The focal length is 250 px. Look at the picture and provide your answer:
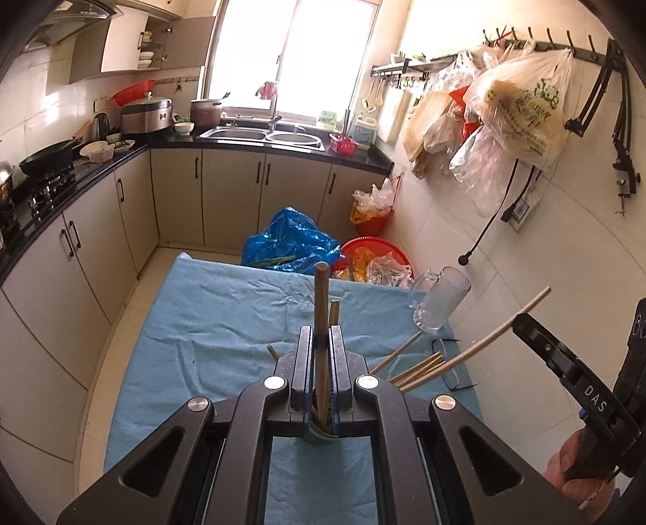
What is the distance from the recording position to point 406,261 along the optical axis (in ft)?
3.176

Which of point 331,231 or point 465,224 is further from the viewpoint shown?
point 331,231

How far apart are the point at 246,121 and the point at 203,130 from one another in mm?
347

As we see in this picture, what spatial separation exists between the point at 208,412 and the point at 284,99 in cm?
194.2

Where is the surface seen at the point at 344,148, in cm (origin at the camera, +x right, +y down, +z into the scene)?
(13.1, -69.2, 130.5)

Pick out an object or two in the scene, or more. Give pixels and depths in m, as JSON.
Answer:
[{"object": "blue cloth", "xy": [226, 323], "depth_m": 0.444}, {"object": "grey utensil cup", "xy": [321, 438], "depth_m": 0.281}, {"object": "brown wooden chopstick", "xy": [322, 307], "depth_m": 0.113}]

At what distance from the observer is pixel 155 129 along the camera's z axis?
1.002m

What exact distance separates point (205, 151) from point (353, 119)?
1007 millimetres

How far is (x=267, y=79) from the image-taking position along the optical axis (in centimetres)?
138.0

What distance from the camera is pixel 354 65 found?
135.0 centimetres

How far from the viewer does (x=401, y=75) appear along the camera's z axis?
1.102 m

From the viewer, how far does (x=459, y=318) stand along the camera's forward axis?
701 millimetres

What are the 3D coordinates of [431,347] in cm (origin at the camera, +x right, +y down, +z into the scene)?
(25.5, 18.1, 51.4)

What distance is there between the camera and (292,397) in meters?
0.076

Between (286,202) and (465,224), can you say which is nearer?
(465,224)

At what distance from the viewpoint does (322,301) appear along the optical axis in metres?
0.112

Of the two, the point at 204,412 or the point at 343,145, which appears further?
the point at 343,145

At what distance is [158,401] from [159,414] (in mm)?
24
